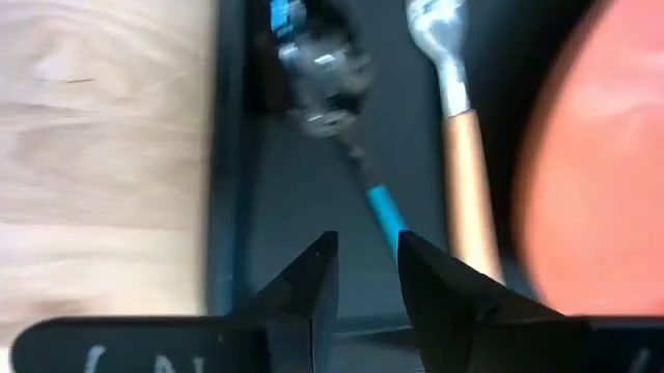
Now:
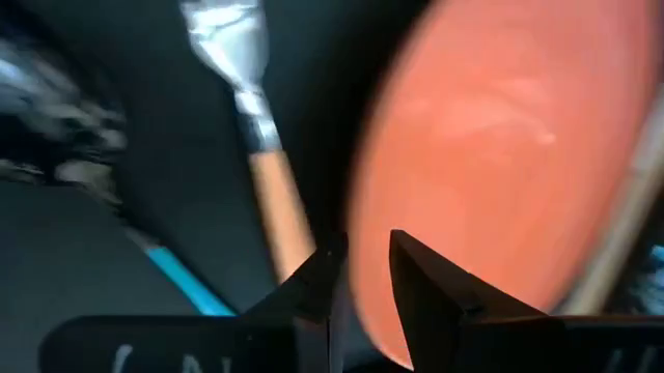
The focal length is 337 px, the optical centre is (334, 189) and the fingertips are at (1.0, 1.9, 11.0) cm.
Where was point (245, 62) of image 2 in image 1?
[450, 36]
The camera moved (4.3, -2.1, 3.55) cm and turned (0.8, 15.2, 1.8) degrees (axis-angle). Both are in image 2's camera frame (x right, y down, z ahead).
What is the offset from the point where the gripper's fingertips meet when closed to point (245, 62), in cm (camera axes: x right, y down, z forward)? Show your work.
Same point in image 1: (450, 36)
Lens distortion: small
Without the rotation = (450, 36) rotated by (-0.8, -15.2, -1.8) degrees = (352, 47)
Shift in x = 352 - 245 = 107 px
Pixels from centre = 352 - 334 = 18 px
Depth = (focal length * move right - pixels from centre * move ahead) / shift = (337 * 4.3 - 18 * 3.55) / 107 = (1449.1 - 63.9) / 107 = 1385.2 / 107 = 12.9 cm
Right of the camera = (x - centre x) * depth / focal length = (245 - 334) * 12.9 / 337 = -3.4 cm
Down from the camera = (y - centre y) * depth / focal length = (62 - 189) * 12.9 / 337 = -4.9 cm
From the fingertips = (right, down, depth) - fingertips = (-3.4, -4.9, 12.9) - (1.0, 1.9, 11.0) = (-4.4, -6.8, 1.9) cm
Between the fingers? no
